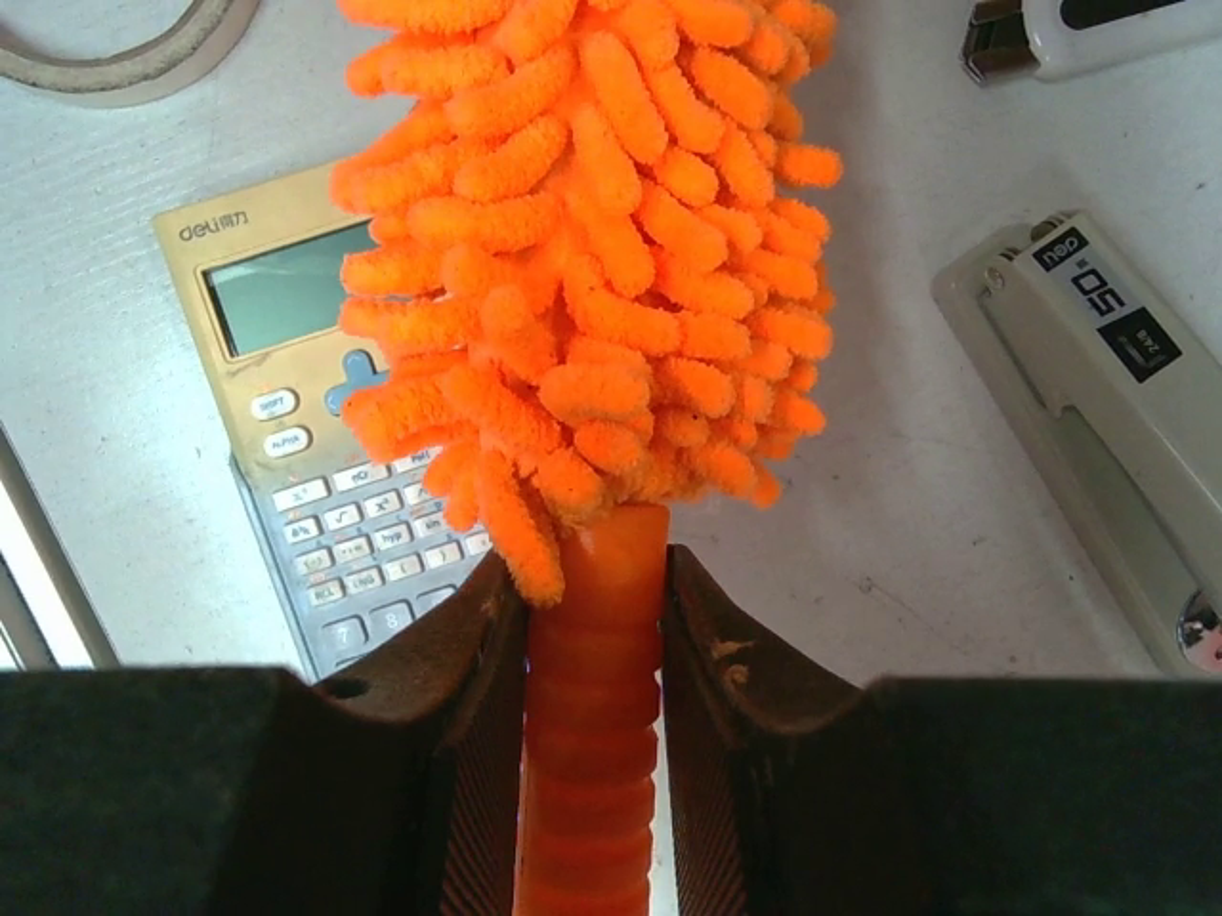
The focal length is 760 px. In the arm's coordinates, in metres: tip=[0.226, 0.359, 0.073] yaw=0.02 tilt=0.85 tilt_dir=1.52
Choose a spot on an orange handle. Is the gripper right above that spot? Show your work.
Orange handle: pixel (596, 644)
Spot straight below the gripper: (601, 554)
Gap right in the picture ≈ -0.002 m
Gap up in the picture ≈ -0.011 m
Picture right, in the arm's axes = (cos(yaw), sin(yaw)) = (cos(0.02), sin(0.02)) = (1.000, 0.020)
Picture up, in the arm's axes = (-sin(yaw), cos(yaw)) = (-0.020, 1.000)
Move = gap right · picture right + gap up · picture up = -0.002 · (1.000, 0.020) + (-0.011) · (-0.020, 1.000) = (-0.002, -0.011) m
Goal = tip + move = (0.226, 0.359) + (-0.002, -0.011) = (0.224, 0.348) m
Distance to move = √((-0.002)² + (-0.011)²) = 0.011 m
Lined up (within 0.02 m)? 0.011 < 0.02, so yes
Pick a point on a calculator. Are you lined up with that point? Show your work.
Calculator: pixel (363, 554)
Spot straight below the gripper: (601, 554)
Gap right in the picture ≈ -0.058 m
Gap up in the picture ≈ -0.007 m
Picture right, in the arm's axes = (cos(yaw), sin(yaw)) = (cos(0.02), sin(0.02)) = (1.000, 0.020)
Picture up, in the arm's axes = (-sin(yaw), cos(yaw)) = (-0.020, 1.000)
Move = gap right · picture right + gap up · picture up = -0.058 · (1.000, 0.020) + (-0.007) · (-0.020, 1.000) = (-0.058, -0.008) m
Goal = tip + move = (0.226, 0.359) + (-0.058, -0.008) = (0.168, 0.351) m
Distance to move = √((-0.058)² + (-0.008)²) = 0.059 m
Lined up (within 0.02 m)? 0.059 ≥ 0.02, so no
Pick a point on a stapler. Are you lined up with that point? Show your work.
Stapler: pixel (1093, 367)
Spot straight below the gripper: (601, 554)
Gap right in the picture ≈ 0.118 m
Gap up in the picture ≈ 0.042 m
Picture right, in the arm's axes = (cos(yaw), sin(yaw)) = (cos(0.02), sin(0.02)) = (1.000, 0.020)
Picture up, in the arm's axes = (-sin(yaw), cos(yaw)) = (-0.020, 1.000)
Move = gap right · picture right + gap up · picture up = 0.118 · (1.000, 0.020) + 0.042 · (-0.020, 1.000) = (0.117, 0.044) m
Goal = tip + move = (0.226, 0.359) + (0.117, 0.044) = (0.343, 0.403) m
Distance to move = √(0.117² + 0.044²) = 0.125 m
Lined up (within 0.02 m)? 0.125 ≥ 0.02, so no
